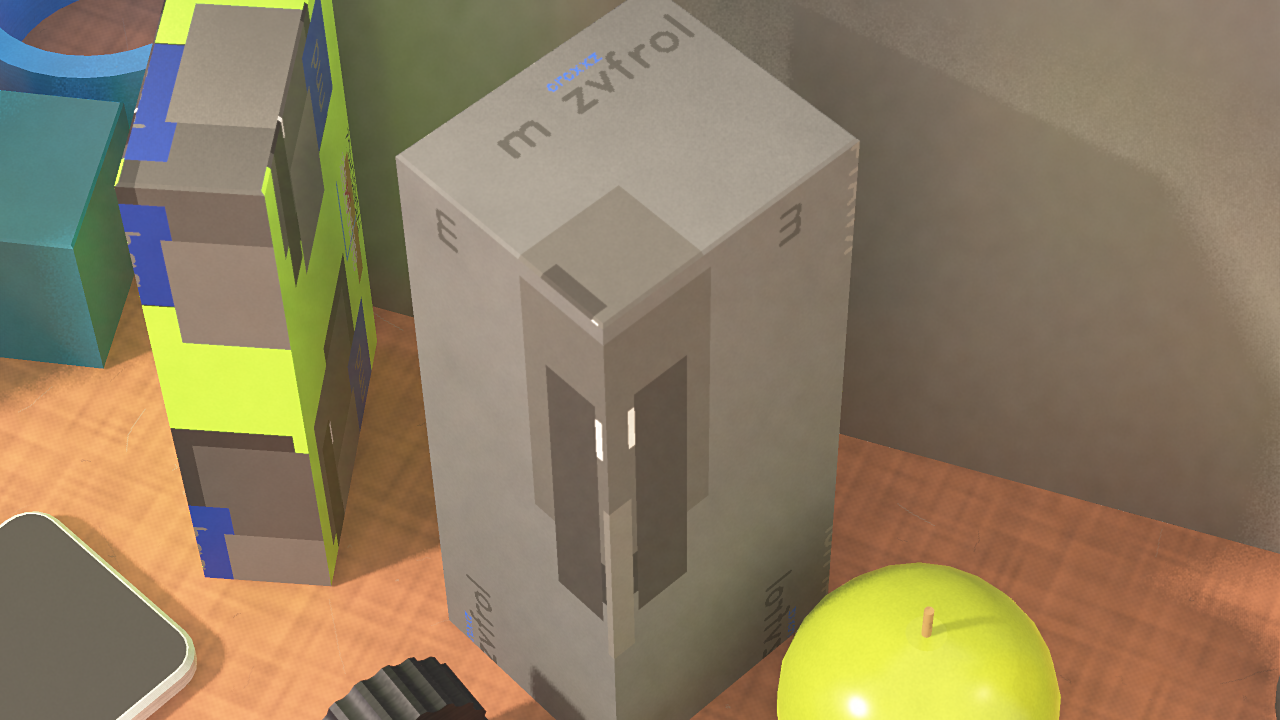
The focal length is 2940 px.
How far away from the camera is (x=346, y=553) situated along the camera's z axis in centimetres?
81.7

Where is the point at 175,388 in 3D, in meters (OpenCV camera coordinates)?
(-0.117, 0.007, 0.744)

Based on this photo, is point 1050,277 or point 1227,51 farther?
point 1050,277

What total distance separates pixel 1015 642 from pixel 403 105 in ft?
0.721

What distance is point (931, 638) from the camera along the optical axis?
2.363 ft

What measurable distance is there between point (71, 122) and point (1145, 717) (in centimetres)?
34.5

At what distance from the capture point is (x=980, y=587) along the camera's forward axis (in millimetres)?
737

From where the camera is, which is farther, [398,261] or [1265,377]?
[398,261]

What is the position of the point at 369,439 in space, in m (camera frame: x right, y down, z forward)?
(-0.077, 0.023, 0.841)

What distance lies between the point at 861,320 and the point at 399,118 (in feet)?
0.449

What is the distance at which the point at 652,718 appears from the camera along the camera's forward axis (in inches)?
30.09

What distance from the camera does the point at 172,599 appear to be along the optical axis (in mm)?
809

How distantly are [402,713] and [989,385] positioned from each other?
18.7 cm

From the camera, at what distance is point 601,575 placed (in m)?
0.701

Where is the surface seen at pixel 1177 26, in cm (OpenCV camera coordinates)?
(12.4, -7.7, 67.6)

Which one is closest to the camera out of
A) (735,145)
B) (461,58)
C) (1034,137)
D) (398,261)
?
(735,145)

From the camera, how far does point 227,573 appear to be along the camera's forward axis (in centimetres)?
80.9

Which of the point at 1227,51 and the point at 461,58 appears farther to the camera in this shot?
the point at 461,58

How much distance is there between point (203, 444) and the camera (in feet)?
2.499

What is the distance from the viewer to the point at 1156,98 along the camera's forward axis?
2.282ft

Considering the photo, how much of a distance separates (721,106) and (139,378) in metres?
0.263

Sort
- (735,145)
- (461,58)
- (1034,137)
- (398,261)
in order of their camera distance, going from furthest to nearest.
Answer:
(398,261) → (461,58) → (1034,137) → (735,145)

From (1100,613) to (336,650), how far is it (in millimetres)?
208
